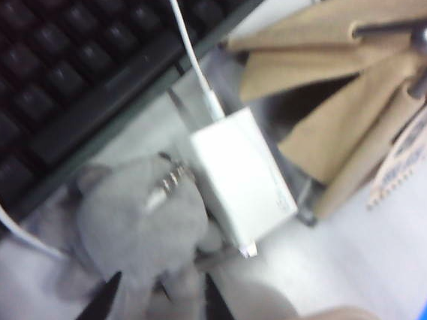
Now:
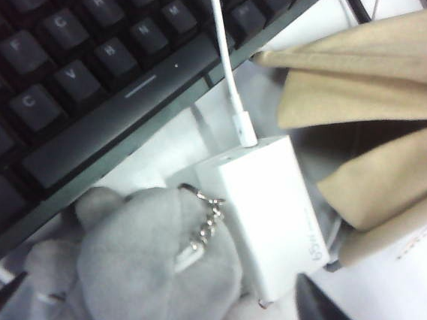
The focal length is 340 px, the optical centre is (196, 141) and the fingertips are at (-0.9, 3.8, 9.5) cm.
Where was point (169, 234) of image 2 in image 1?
[141, 185]
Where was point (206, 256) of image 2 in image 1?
[171, 199]
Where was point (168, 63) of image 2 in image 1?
[139, 56]
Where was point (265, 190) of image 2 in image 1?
[232, 154]
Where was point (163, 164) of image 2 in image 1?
[149, 144]
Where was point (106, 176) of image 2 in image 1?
[99, 155]
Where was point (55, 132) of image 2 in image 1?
[52, 120]
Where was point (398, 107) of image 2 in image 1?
[325, 69]
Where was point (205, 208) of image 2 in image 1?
[171, 166]
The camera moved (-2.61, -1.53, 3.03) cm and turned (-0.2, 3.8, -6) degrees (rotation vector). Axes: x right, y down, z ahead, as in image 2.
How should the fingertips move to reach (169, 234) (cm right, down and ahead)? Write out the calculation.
Same point in image 1: (141, 185)
Lens distortion: small
With the camera's turn undone = (141, 185) rotated by (0.2, -3.8, 6) degrees = (113, 177)
Disparity in y = 177 - 234 = -57 px
Pixels from centre = 177 - 141 = 36 px
Depth = (focal length * move down - pixels from centre * move ahead) / disparity = (340 * (-1.53) - 36 * 3.03) / (-57) = (-520.2 - 109.08) / (-57) = -629.28 / (-57) = 11.0 cm
Right of the camera = (x - centre x) * depth / focal length = (169 - 196) * 11.0 / 340 = -0.9 cm
Down from the camera = (y - centre y) * depth / focal length = (234 - 141) * 11.0 / 340 = 3.0 cm
Offset = (right, down, depth) - fingertips = (-0.9, 3.0, 11.0) - (-0.9, 3.8, 9.5) = (0.0, -0.8, 1.5) cm
Would the fingertips close on that exact spot? no
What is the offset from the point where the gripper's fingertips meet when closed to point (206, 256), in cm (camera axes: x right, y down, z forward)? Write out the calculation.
Same point in image 1: (171, 199)
Lens distortion: small
With the camera's turn undone = (171, 199) rotated by (0.2, -3.8, 6) degrees = (142, 194)
Disparity in x = 142 - 206 = -64 px
Pixels from centre = 142 - 196 = -54 px
Depth = (focal length * move right - pixels from centre * move ahead) / disparity = (340 * (-2.61) - (-54) * 3.03) / (-64) = (-887.4 - (-163.62)) / (-64) = -723.78 / (-64) = 11.3 cm
Right of the camera = (x - centre x) * depth / focal length = (206 - 196) * 11.3 / 340 = 0.3 cm
Down from the camera = (y - centre y) * depth / focal length = (256 - 141) * 11.3 / 340 = 3.8 cm
Offset = (right, down, depth) - fingertips = (0.3, 3.8, 11.3) - (-0.9, 3.8, 9.5) = (1.2, 0.0, 1.8) cm
Would the fingertips close on that exact spot? no
